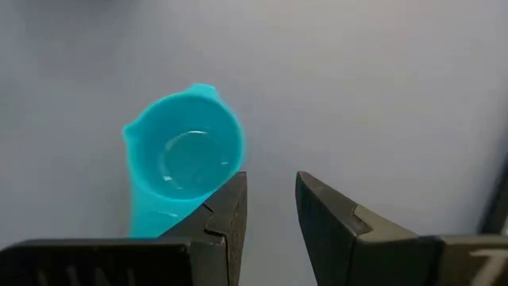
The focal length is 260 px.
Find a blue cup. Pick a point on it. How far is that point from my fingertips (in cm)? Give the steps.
Where the fingertips would meet: at (276, 185), depth ≈ 10.9 cm
Blue cup: at (184, 138), depth ≈ 19.2 cm
Forward = object depth - fingertip depth = 19.2 - 10.9 = 8.3 cm
Right of the fingertips ≈ -6.0 cm
Down from the fingertips ≈ -2.0 cm
Total distance = sqrt(forward^2 + right^2 + down^2) = sqrt(8.3^2 + (-6.0)^2 + (-2.0)^2) = 10.4 cm
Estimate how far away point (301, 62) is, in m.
0.226
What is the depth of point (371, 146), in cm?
20.6
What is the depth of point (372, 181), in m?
0.197
